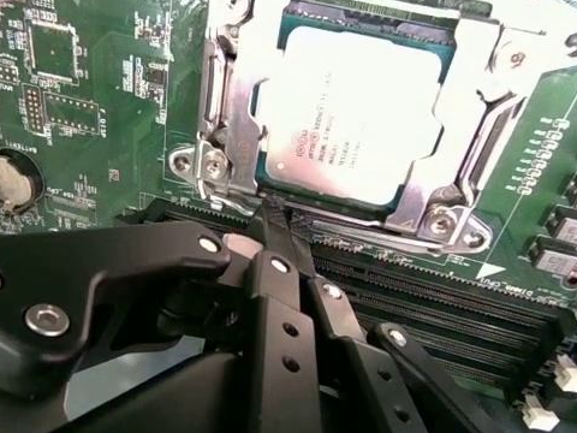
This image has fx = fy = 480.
Prompt: Does the thin metal cover fit in 0.12m of space side to side?
Response: yes

Prompt: What's the depth to the thin metal cover? Answer in a sentence.
Response: The camera is 0.128m from the thin metal cover.

